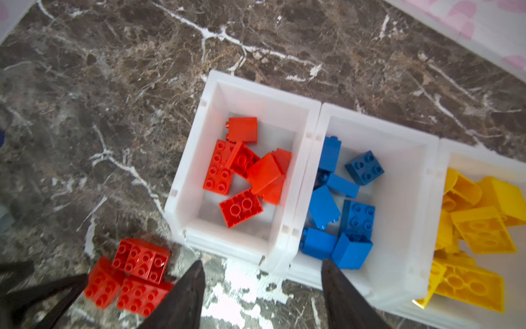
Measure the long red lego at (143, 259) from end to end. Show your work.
Physical size ≈ 6.1 cm
Endpoints: (117, 250), (165, 267)
Apparent size = √((165 − 117)² + (267 − 250)²) = 51 px
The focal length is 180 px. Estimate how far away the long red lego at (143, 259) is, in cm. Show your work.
Depth = focal length × physical size / apparent size = 180 × 6.1 / 51 = 21.5 cm
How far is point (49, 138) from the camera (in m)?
0.263
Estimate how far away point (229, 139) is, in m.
0.248
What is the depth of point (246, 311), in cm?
23.8
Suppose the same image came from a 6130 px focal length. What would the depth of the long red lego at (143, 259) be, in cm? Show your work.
Depth = focal length × physical size / apparent size = 6130 × 6.1 / 51 = 733.2 cm
